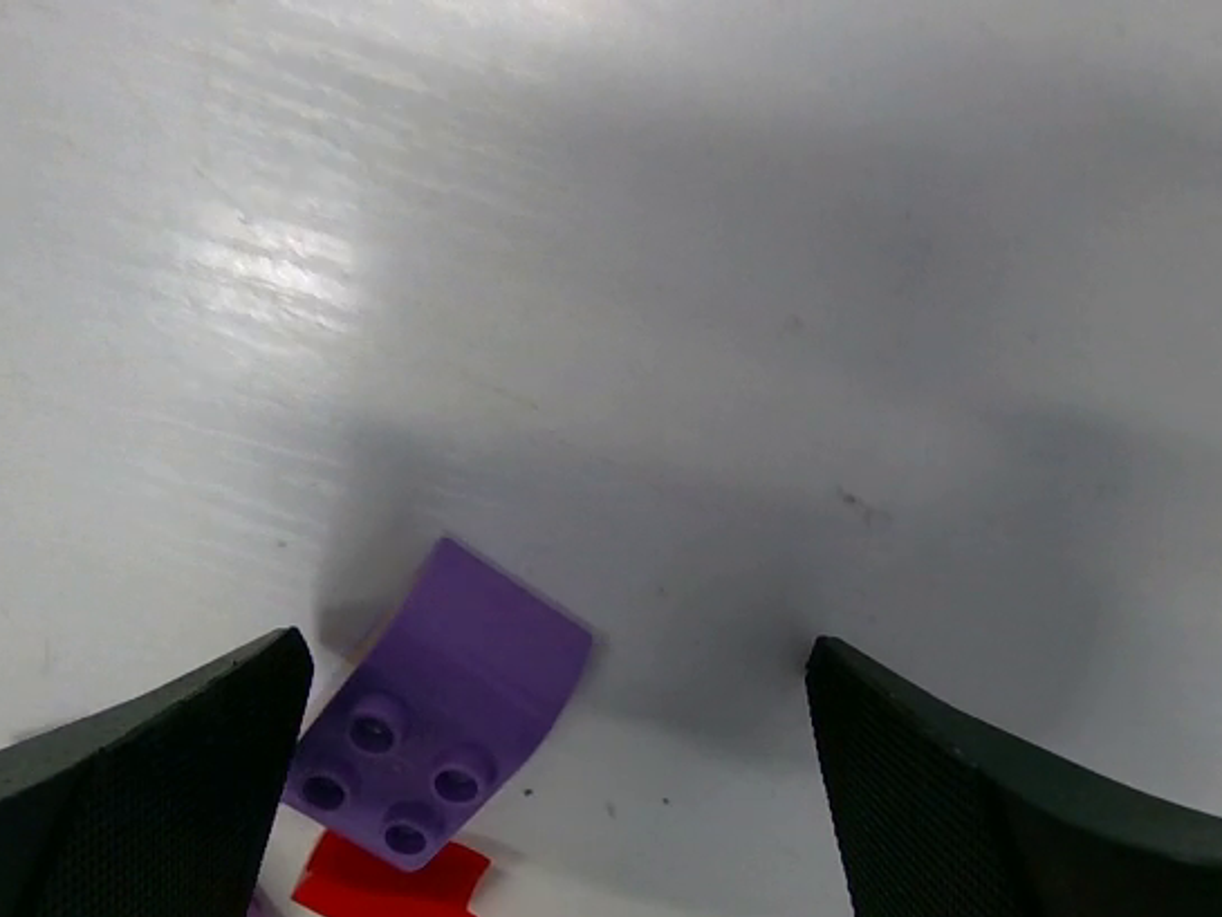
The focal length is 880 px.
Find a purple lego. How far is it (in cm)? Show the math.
Position in the image: (469, 673)
Endpoints: (352, 840), (526, 589)
Span in pixels = sqrt((526 - 352)^2 + (840 - 589)^2) = 305 px
Physical span ≈ 5.1 cm
Depth = focal length * physical span / span in pixels = 880 * 5.1 / 305 = 14.7 cm
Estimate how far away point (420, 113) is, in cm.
11.1
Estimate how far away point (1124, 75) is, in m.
0.102
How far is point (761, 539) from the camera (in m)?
0.136
